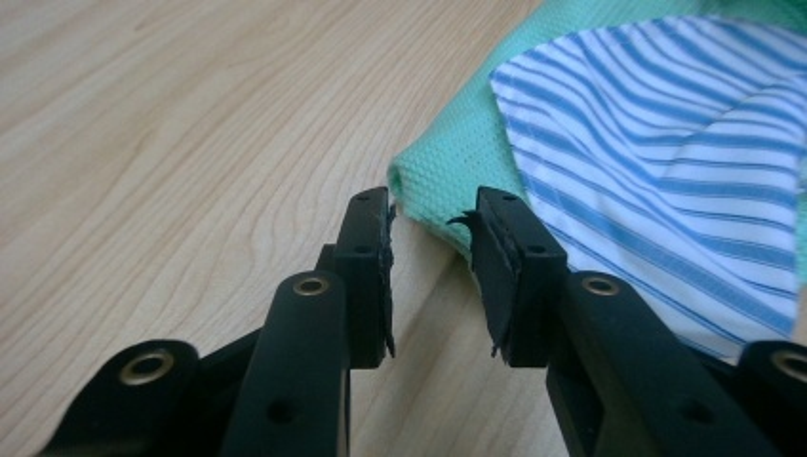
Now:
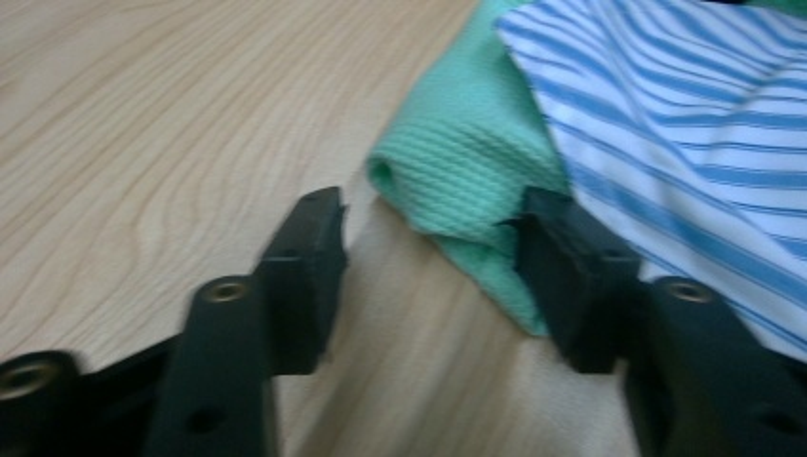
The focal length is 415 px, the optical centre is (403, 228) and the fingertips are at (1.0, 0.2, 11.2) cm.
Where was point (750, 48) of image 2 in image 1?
[751, 70]
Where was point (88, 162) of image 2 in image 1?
[212, 189]
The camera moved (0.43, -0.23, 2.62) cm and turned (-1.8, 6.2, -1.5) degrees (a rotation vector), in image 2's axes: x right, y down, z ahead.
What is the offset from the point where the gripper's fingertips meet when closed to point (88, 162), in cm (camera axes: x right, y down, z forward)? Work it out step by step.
Match in image 1: (212, 189)
Lens distortion: small
Without the rotation = (212, 189) rotated by (1.8, -6.2, 1.5) degrees = (155, 167)
Parallax in x = 155 − 88 = 67 px
Pixels from centre = 155 − 403 = -248 px
Depth = (focal length × move right − pixels from centre × move ahead) ÷ parallax = (415 × 0.43 − (-248) × 2.62) ÷ 67 = (178.45 − (-649.76)) ÷ 67 = 828.21 ÷ 67 = 12.4 cm
Right of the camera = (x − centre x) × depth ÷ focal length = (88 − 403) × 12.4 ÷ 415 = -9.4 cm
Down from the camera = (y − centre y) × depth ÷ focal length = (162 − 228) × 12.4 ÷ 415 = -2.0 cm
Offset = (right, down, depth) − fingertips = (-9.4, -2.0, 12.4) − (1.0, 0.2, 11.2) = (-10.4, -2.2, 1.2) cm
Would closing now pinch that exact spot? no
